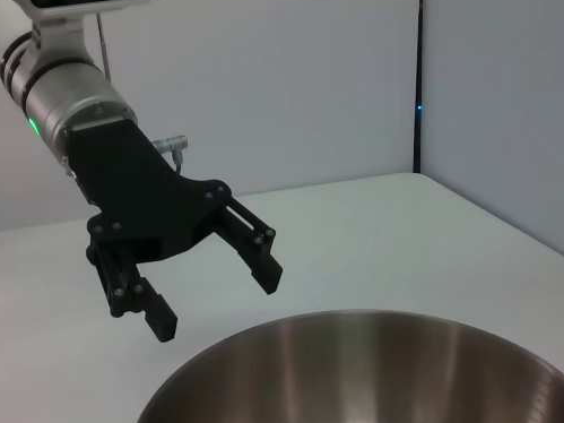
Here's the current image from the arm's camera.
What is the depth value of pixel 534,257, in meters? 0.688 m
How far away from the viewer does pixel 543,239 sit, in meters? 0.721 m
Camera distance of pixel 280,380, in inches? 16.4 in
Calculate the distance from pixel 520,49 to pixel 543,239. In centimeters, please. 19.9 cm
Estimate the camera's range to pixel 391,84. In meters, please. 0.930 m
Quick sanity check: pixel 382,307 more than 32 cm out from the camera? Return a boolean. true
